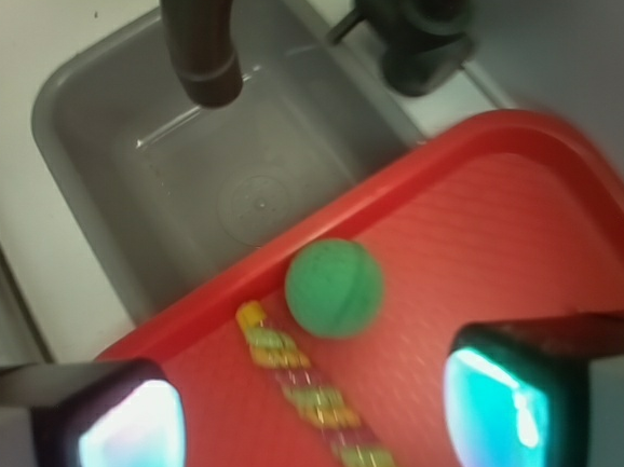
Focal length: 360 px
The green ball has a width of 1.5 in.
